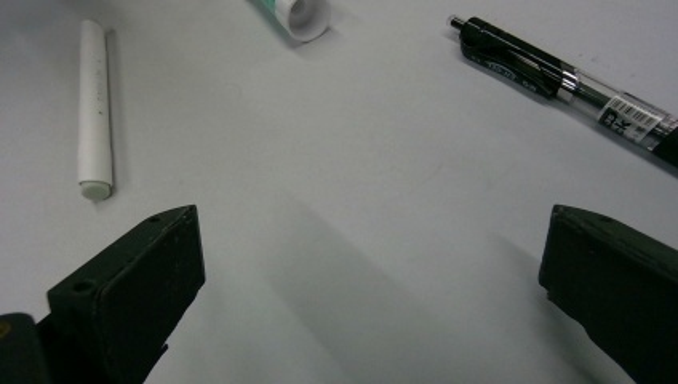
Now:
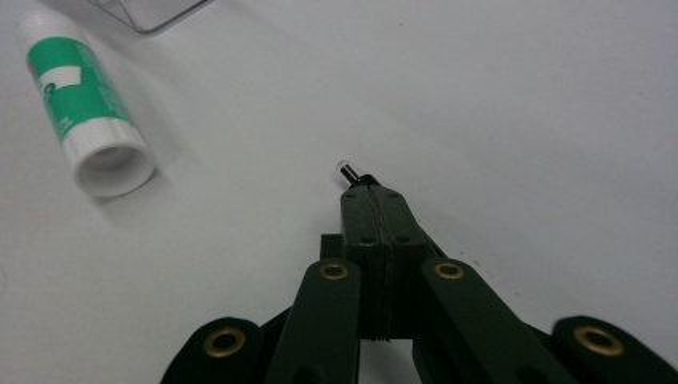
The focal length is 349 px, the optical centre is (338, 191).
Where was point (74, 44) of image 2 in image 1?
out of view
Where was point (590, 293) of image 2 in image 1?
out of view
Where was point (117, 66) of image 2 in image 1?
out of view
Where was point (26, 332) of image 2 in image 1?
[261, 113]
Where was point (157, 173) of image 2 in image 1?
[329, 29]
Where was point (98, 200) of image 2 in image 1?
[290, 46]
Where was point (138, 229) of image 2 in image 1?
[322, 59]
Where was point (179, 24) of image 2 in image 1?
out of view
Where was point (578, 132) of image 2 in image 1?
out of view
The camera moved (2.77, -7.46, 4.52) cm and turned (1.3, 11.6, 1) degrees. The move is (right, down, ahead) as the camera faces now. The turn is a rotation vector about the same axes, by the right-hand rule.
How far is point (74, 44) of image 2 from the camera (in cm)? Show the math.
Match in image 1: out of view, so can't triangulate
Depth ≈ 14.4 cm
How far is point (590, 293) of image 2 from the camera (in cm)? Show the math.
Match in image 1: out of view, so can't triangulate
Depth ≈ 10.8 cm
